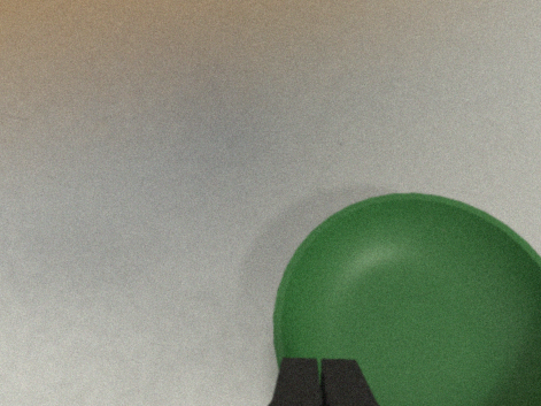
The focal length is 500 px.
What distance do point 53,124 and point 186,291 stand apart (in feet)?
0.384

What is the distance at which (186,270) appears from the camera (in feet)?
0.703

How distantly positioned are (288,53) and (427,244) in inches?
5.12

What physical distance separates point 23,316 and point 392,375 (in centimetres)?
15.2

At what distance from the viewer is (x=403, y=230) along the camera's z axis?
7.97 inches

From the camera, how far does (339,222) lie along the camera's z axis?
19.4cm

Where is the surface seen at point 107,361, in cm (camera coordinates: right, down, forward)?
(-6.5, 6.3, 19.9)

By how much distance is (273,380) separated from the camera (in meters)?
0.191

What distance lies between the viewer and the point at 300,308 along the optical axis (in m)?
0.188

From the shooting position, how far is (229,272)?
0.698 ft

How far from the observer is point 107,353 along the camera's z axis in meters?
0.200

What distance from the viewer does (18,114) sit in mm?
261

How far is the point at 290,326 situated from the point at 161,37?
0.183m

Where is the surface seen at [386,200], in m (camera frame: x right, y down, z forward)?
(0.046, -0.001, 0.196)
